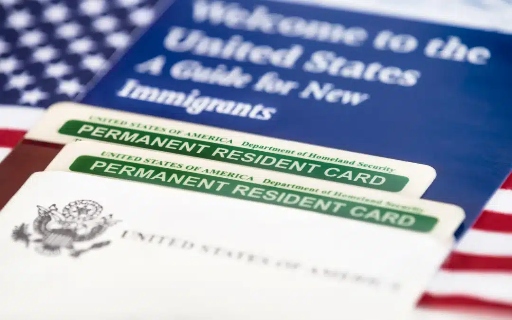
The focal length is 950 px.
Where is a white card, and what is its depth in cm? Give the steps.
Position in the image: (231, 148)
Endpoints: (43, 117), (430, 179)
Span in the image = √((430 − 43)² + (179 − 117)²) = 392 px
Physical span ≈ 8.4 cm
Depth = focal length × physical span ÷ span in the image = 950 × 8.4 ÷ 392 = 20.4 cm
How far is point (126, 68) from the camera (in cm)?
23.3
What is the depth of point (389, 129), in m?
0.209
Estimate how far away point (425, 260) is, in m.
0.177
